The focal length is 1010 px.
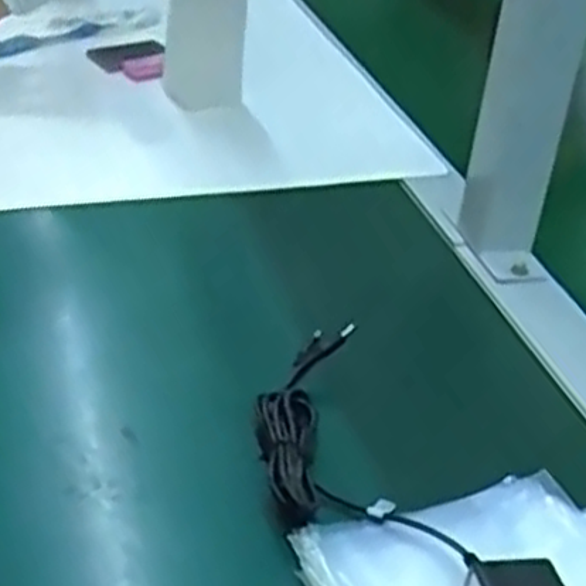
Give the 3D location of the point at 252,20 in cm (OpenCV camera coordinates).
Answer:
(-3.4, -22.4, 84.7)

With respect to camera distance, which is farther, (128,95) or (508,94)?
(128,95)

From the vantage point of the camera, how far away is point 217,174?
0.903 meters

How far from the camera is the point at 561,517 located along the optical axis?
0.487 m

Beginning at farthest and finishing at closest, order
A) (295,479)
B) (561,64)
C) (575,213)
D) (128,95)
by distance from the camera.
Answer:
(575,213)
(128,95)
(561,64)
(295,479)

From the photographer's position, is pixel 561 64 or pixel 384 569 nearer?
pixel 384 569

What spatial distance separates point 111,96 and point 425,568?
567 millimetres

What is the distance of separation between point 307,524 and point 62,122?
504 millimetres

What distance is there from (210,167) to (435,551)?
0.511m

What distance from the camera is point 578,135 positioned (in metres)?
2.152

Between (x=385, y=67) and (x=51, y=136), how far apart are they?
979 millimetres

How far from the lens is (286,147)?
920 millimetres

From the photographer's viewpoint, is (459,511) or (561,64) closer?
(459,511)

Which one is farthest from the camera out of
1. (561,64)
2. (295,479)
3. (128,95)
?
(128,95)

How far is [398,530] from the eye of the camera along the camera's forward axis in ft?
1.546

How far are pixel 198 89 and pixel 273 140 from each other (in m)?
0.082

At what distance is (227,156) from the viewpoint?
0.899 meters

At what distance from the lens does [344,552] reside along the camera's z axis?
17.61 inches

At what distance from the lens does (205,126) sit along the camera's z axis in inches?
34.82

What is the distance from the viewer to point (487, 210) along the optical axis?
0.687m

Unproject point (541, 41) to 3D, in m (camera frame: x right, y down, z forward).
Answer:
(0.152, -0.153, 0.632)

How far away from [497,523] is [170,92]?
0.542 meters

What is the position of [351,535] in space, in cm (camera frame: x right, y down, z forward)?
(2.7, 11.3, 46.2)
